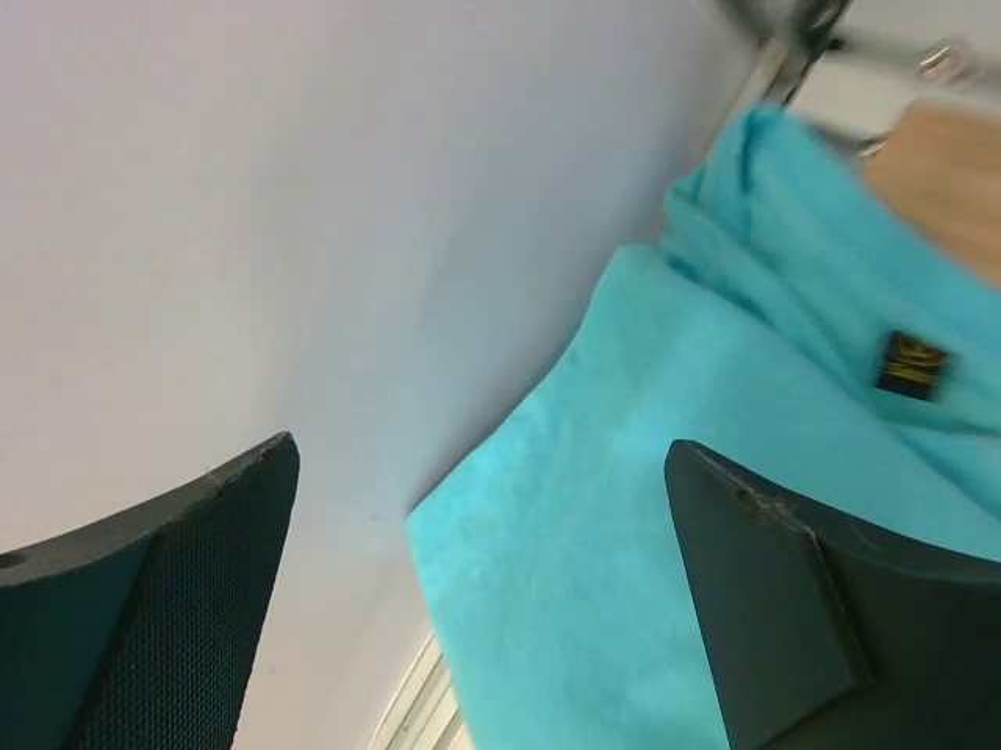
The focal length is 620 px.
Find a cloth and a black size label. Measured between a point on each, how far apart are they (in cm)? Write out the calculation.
Cloth: pixel (731, 336), depth ~ 19.5 cm
Black size label: pixel (915, 366), depth ~ 16.6 cm
Difference across the image ~ 4.1 cm
Depth difference = 19.5 - 16.6 = 2.9 cm
Total distance = sqrt(difference across the image**2 + depth difference**2) = sqrt(4.1**2 + 2.9**2) = 5.0 cm
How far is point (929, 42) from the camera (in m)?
0.184
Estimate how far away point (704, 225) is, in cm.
21.4
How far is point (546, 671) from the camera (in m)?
0.205
